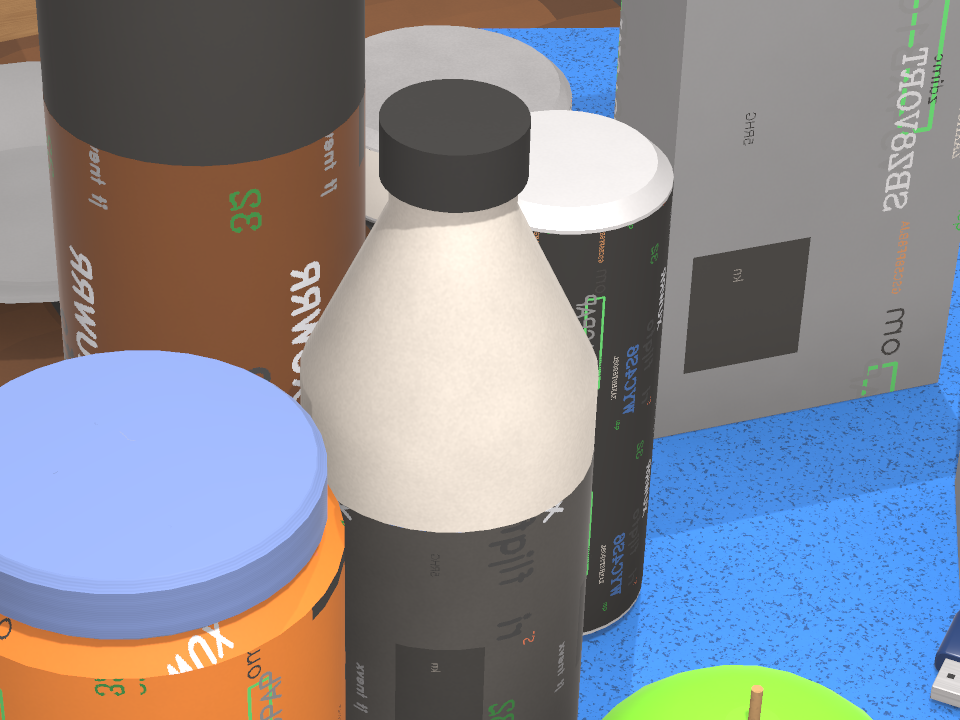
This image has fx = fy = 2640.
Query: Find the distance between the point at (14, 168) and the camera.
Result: 87.1 cm
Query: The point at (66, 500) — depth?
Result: 50.9 cm
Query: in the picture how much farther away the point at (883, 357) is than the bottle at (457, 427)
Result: 24.9 cm
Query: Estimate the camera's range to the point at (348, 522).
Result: 54.9 cm
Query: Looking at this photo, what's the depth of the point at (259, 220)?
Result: 60.8 cm
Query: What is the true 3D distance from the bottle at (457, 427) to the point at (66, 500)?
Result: 7.9 cm
